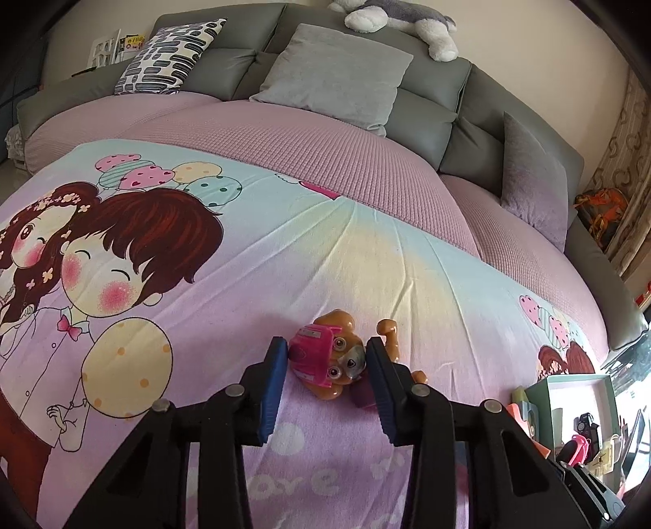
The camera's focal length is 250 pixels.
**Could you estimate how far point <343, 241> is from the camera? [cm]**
22.0 centimeters

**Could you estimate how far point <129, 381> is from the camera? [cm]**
9.7 centimeters

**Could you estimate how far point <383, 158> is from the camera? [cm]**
46.1 centimeters

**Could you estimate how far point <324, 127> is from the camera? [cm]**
48.2 centimeters

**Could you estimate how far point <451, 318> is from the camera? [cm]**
19.8 centimeters

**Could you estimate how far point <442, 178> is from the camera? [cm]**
73.0 centimeters

